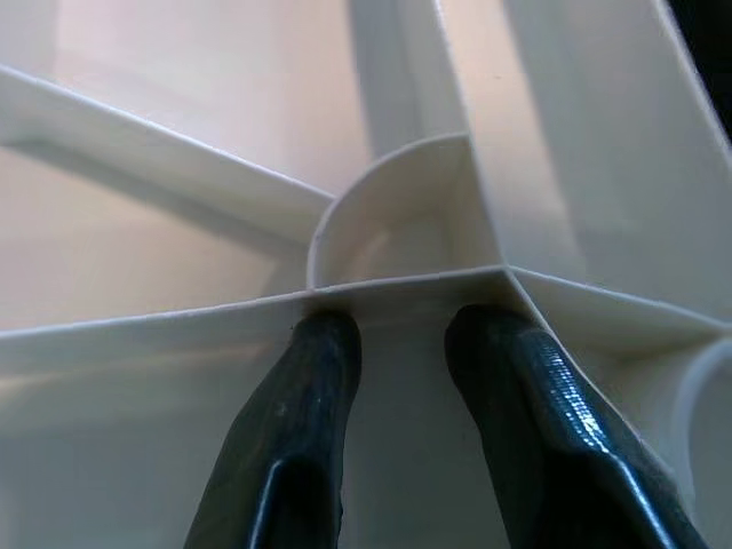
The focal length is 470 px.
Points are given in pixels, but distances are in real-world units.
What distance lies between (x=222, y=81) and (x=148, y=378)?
0.080 metres

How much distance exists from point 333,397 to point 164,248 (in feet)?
0.204

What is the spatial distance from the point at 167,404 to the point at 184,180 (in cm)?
5.2

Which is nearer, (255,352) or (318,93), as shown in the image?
(255,352)

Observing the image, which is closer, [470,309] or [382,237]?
[470,309]

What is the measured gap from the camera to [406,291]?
93mm

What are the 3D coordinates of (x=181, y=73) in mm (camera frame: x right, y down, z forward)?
(-52, -55, 126)

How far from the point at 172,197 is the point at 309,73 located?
0.051 m

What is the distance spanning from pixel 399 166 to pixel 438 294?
39 millimetres

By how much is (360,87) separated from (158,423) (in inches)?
3.81

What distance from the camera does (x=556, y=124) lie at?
0.419 ft

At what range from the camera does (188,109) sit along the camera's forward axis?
122 millimetres

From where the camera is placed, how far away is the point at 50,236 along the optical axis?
10.9 centimetres

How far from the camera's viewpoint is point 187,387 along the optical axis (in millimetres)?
99

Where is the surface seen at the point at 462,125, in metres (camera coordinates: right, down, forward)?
(0.021, -0.035, 0.108)

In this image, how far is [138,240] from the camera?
0.109m

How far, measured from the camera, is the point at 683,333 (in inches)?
3.56

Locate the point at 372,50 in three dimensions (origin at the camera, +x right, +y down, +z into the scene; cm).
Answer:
(0.0, -6.3, 13.2)

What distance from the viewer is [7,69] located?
102 mm

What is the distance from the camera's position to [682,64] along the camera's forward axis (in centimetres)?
12.3

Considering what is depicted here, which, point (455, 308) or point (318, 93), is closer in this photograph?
point (455, 308)
